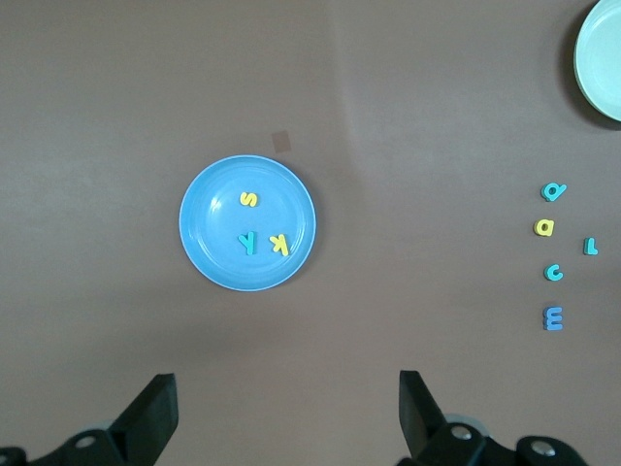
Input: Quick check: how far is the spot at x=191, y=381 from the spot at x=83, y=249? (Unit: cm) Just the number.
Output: 26.2
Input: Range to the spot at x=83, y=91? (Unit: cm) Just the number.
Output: 54.9
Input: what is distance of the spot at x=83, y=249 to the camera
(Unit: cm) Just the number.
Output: 57.1
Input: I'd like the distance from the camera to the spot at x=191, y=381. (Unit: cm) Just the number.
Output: 59.2
